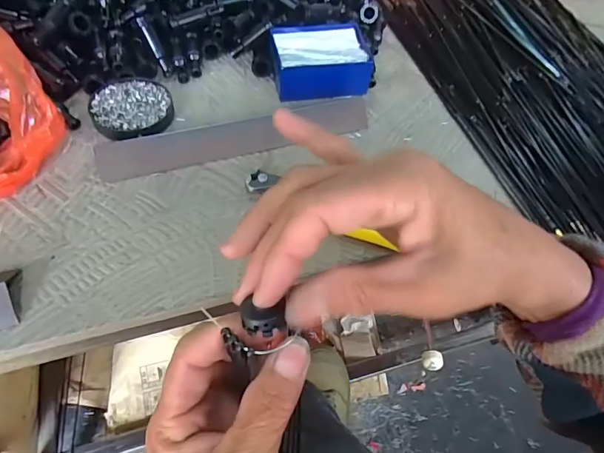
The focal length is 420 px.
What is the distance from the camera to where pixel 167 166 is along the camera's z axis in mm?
431

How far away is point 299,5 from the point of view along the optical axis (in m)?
0.516

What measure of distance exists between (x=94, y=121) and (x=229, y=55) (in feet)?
0.620

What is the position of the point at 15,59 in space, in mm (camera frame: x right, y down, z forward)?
(-272, -158, 401)

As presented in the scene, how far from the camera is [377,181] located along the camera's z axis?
0.152 metres

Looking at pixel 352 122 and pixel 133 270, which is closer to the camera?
pixel 133 270

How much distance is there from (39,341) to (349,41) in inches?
17.76

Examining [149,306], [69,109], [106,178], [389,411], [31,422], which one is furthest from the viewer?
[389,411]

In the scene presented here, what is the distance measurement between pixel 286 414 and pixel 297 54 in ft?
1.356

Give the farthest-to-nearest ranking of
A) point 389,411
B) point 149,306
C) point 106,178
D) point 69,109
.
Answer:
point 389,411, point 69,109, point 106,178, point 149,306

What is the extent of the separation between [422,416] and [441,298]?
105.3 cm

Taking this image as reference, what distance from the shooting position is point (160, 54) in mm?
495

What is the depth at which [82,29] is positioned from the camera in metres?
0.466

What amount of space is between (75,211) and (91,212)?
1.5 centimetres

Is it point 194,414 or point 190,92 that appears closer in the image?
point 194,414

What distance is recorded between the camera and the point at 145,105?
46.5 centimetres

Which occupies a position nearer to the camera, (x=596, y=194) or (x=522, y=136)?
(x=596, y=194)

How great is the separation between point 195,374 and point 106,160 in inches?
11.82

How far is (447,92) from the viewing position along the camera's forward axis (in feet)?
1.710

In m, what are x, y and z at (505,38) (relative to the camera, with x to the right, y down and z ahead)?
(0.263, -0.243, 0.548)

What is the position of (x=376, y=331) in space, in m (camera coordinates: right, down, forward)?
(0.208, 0.293, 1.185)

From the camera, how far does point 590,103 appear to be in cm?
50.3

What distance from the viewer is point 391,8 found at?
0.631 meters
